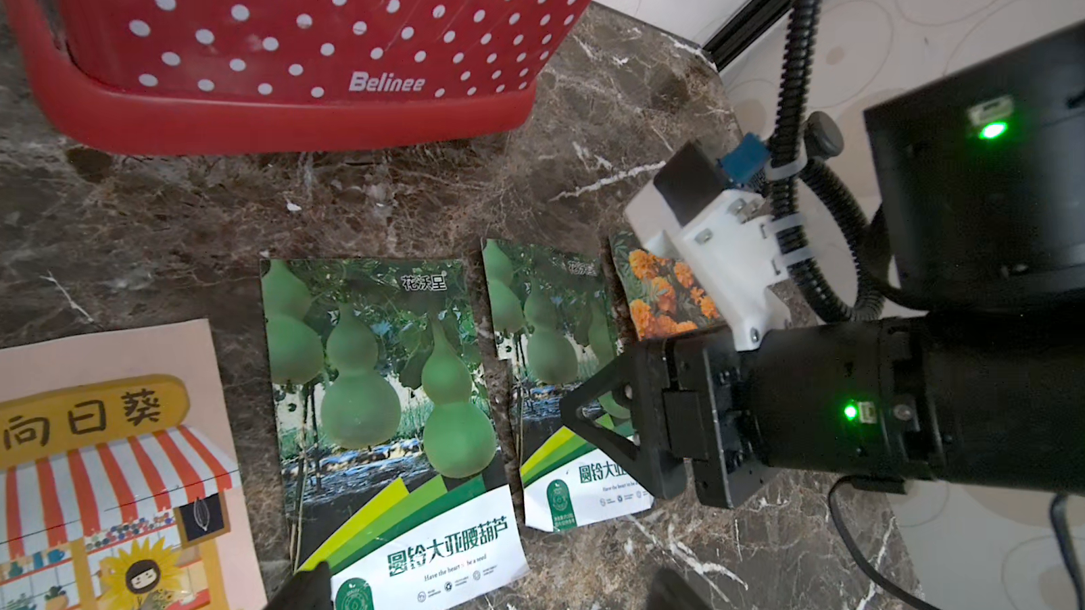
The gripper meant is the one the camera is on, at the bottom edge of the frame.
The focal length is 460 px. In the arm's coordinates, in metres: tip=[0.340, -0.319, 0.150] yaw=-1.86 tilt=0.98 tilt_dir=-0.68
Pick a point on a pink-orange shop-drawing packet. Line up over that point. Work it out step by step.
Pink-orange shop-drawing packet: at (37, 496)
Going straight down, the gripper lands at: (334, 571)
Offset right in the image ≈ -0.109 m
Offset up in the image ≈ 0.025 m
Image right, in the arm's axes = (cos(yaw), sin(yaw)) = (cos(-1.86), sin(-1.86)) = (-0.285, -0.958)
Image up, in the arm's axes = (-sin(yaw), cos(yaw)) = (0.958, -0.285)
Move = offset right × image right + offset up × image up = -0.109 × (-0.285, -0.958) + 0.025 × (0.958, -0.285) = (0.055, 0.097) m
New position = tip + move = (0.340, -0.319) + (0.055, 0.097) = (0.395, -0.222) m
Length of the move = √(0.055² + 0.097²) = 0.112 m
Already lined up (within 0.02 m)? 0.112 ≥ 0.02, so no
